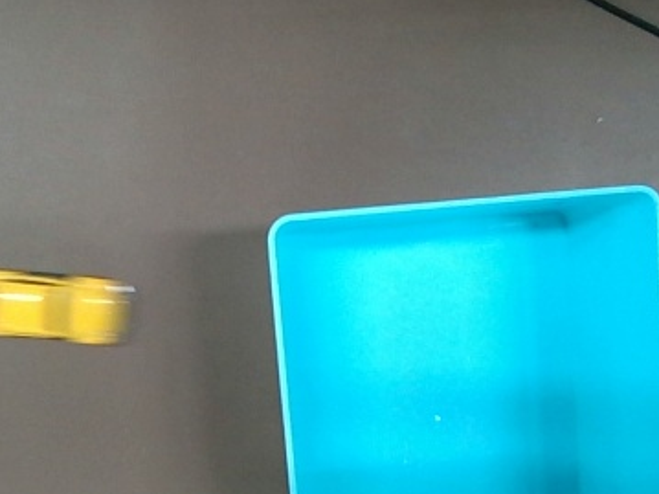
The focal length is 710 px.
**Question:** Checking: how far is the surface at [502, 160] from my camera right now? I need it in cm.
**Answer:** It's about 54.2 centimetres away.

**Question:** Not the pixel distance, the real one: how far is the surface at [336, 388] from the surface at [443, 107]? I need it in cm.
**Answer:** roughly 21.9 centimetres

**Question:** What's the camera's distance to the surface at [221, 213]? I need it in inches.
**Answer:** The surface at [221, 213] sits about 20.0 inches away.

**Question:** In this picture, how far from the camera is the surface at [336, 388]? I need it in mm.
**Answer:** Estimated at 520 millimetres.

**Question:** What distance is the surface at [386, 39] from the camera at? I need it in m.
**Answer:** 0.527 metres or so.

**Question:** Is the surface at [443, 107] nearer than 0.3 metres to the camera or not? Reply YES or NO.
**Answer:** NO

